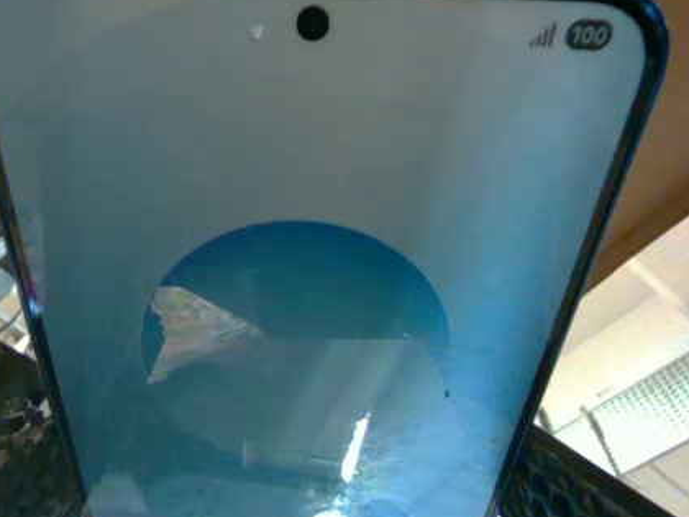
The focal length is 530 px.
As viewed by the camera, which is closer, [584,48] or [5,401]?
[584,48]

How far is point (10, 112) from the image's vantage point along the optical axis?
0.063 meters

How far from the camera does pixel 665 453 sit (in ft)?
9.408

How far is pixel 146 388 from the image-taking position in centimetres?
8.5

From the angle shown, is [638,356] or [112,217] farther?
[638,356]

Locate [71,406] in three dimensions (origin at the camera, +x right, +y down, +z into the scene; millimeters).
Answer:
(-46, 25, 86)

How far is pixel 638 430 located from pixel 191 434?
3383 mm

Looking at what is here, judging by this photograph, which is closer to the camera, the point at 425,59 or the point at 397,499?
the point at 425,59

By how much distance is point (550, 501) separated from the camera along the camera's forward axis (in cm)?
8.8

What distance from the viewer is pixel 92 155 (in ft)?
0.219

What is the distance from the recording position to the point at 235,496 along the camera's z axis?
0.099 metres

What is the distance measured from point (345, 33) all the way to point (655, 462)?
3.425 metres

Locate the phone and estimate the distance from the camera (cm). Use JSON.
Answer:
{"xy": [299, 260], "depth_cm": 7.6}

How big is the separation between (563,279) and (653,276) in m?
3.111

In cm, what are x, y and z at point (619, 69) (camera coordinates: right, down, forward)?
(3.2, -2.2, 6.5)

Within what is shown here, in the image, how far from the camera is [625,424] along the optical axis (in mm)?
2990

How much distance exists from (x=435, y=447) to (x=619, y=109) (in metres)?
0.061

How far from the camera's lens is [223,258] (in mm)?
75
